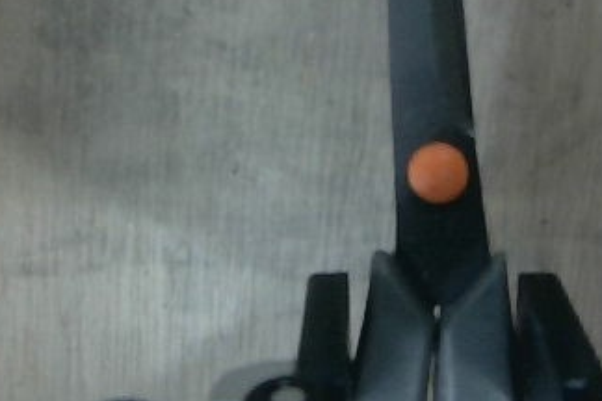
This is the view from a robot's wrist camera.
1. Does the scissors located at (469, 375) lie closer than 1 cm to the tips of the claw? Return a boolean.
False
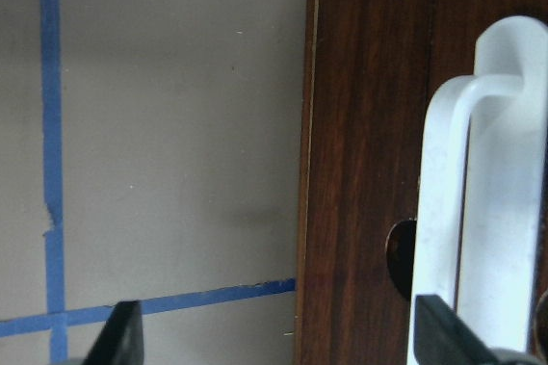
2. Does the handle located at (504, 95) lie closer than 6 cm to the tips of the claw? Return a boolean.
False
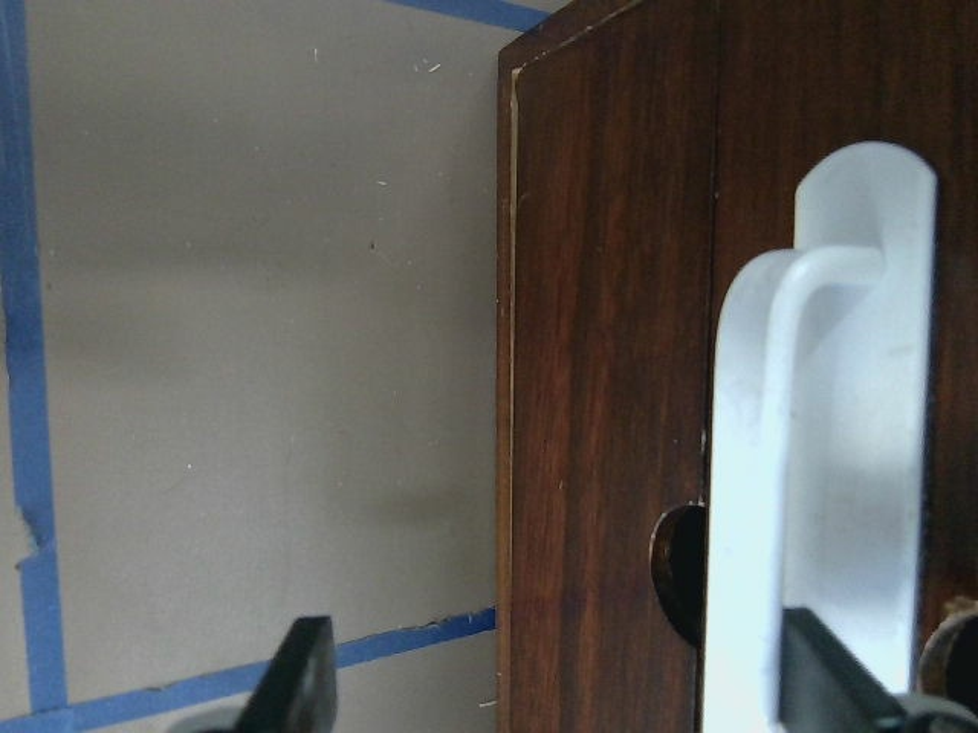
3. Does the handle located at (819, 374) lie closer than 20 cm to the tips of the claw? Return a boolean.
True
